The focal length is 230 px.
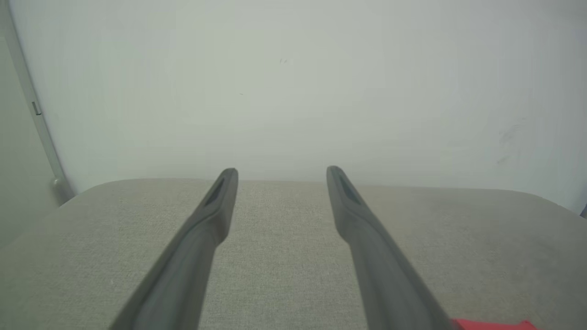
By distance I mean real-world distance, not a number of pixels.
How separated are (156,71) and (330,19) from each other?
451 millimetres

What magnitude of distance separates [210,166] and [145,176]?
0.21m

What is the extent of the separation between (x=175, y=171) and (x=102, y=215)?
1.085 ft

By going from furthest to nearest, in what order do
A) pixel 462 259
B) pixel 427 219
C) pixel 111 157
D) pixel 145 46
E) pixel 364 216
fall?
pixel 111 157
pixel 145 46
pixel 427 219
pixel 462 259
pixel 364 216

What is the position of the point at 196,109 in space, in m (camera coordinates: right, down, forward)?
(-0.256, -0.128, 0.608)

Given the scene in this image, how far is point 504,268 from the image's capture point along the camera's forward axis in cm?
29.8

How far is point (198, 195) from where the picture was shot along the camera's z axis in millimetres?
432

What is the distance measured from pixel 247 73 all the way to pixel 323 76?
0.20 metres

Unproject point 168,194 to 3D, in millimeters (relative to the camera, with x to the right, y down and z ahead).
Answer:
(-236, 73, 426)

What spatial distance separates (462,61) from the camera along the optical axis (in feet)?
1.93

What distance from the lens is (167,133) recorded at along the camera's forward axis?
63.3cm

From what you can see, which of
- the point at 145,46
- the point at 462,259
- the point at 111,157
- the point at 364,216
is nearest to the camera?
the point at 364,216

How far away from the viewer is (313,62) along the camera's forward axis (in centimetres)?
57.2

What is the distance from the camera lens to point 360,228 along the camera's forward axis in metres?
0.07

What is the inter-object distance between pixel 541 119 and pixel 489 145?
0.18 m

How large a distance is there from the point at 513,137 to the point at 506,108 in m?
0.11

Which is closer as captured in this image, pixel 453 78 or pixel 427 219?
pixel 427 219

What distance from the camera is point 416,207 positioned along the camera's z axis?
43.2 cm

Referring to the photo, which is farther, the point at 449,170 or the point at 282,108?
the point at 449,170

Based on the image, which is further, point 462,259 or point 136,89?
point 136,89

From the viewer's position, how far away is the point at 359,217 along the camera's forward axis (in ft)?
0.24

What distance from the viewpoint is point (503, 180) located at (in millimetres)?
755

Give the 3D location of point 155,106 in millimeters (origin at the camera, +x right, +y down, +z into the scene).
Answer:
(-366, -135, 601)
